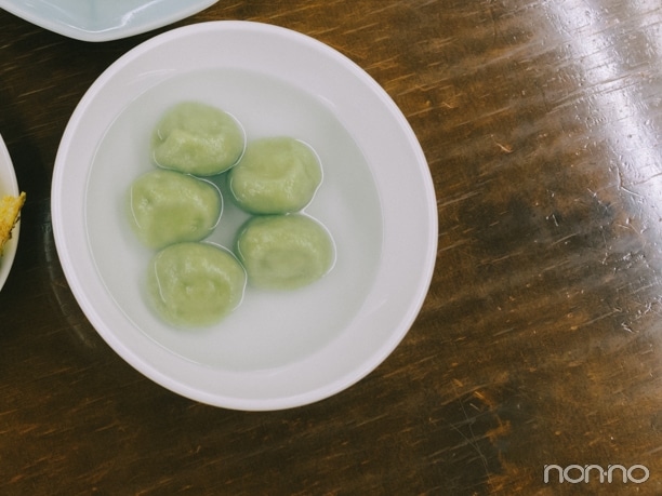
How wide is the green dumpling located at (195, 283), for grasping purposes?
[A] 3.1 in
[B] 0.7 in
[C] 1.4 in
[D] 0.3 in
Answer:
C
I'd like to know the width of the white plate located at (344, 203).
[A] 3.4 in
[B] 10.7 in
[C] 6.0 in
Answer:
C
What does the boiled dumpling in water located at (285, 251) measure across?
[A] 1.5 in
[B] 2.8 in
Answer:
A
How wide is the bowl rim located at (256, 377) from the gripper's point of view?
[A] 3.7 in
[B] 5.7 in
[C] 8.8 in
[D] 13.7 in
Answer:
B
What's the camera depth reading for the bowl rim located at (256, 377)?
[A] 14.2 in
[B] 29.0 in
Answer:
A
